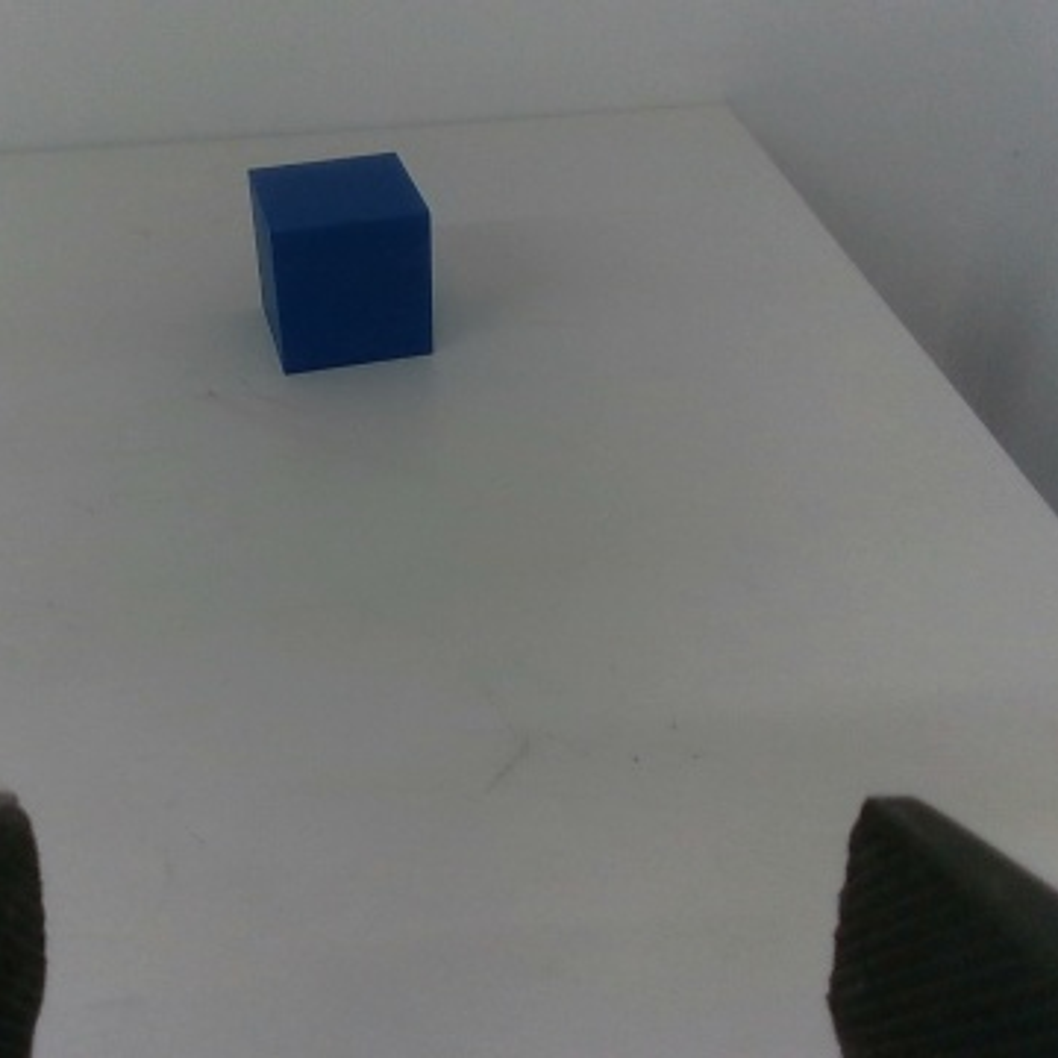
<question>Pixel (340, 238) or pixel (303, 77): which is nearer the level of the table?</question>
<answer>pixel (303, 77)</answer>
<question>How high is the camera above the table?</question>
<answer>around 8.9 inches</answer>
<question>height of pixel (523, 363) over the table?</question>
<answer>around 0.0 inches</answer>
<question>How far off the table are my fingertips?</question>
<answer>around 5.1 inches</answer>
